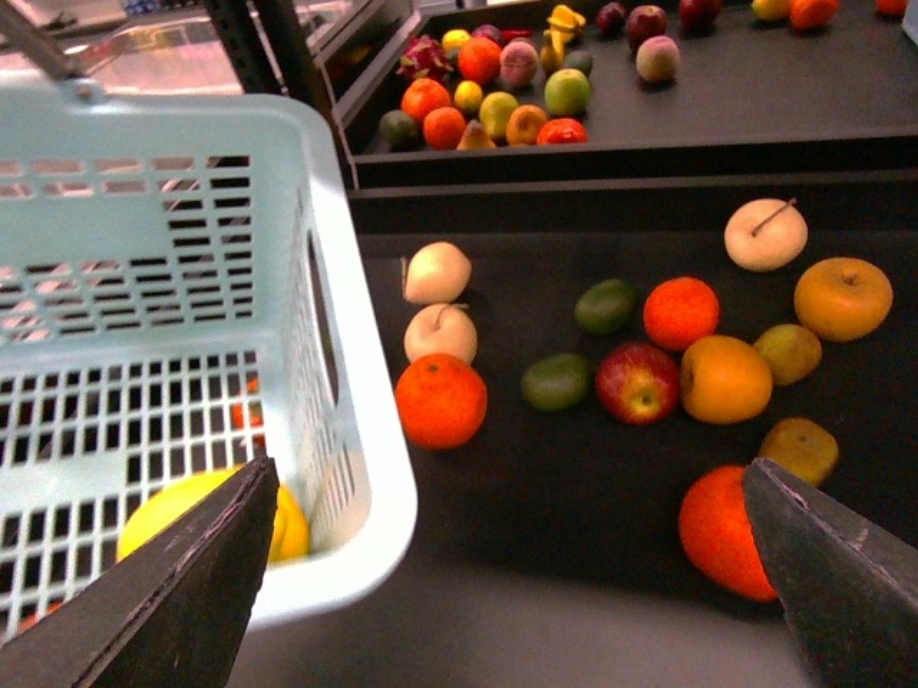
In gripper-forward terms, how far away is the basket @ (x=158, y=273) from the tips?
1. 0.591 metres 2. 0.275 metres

2

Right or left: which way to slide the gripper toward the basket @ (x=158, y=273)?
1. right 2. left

2

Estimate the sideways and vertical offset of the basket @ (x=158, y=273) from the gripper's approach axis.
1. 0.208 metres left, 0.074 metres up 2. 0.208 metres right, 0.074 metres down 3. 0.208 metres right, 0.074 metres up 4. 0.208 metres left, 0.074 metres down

4

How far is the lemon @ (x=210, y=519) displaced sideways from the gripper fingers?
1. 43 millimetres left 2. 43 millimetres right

1

